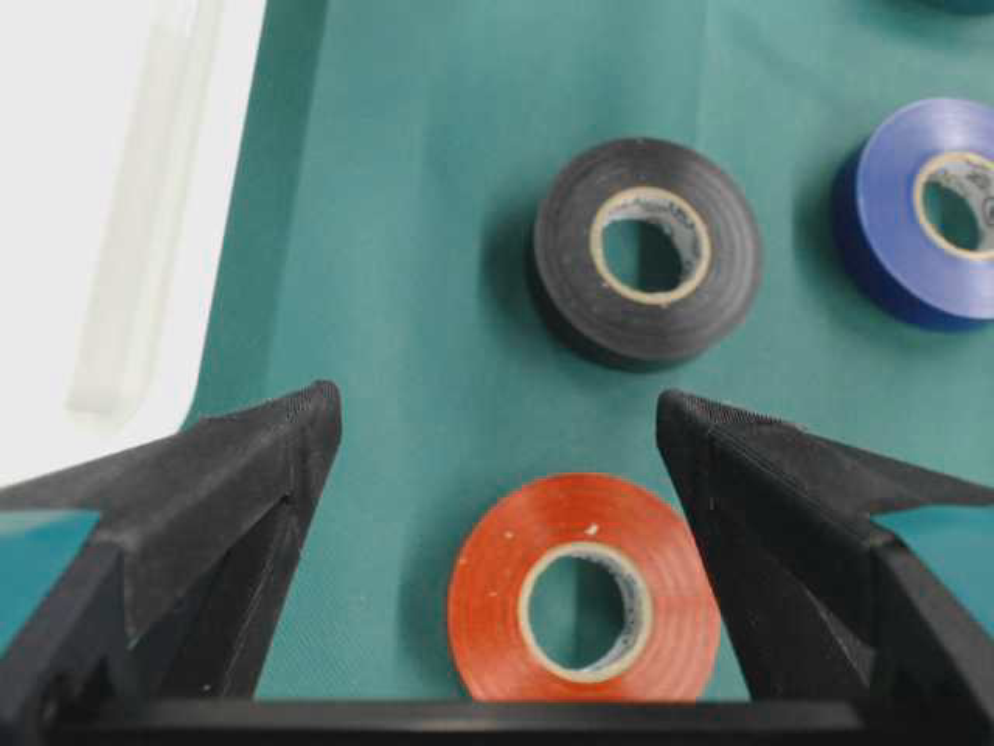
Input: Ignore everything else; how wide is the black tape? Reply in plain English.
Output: 68 mm wide.
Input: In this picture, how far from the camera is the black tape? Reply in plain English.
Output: Maybe 283 mm.
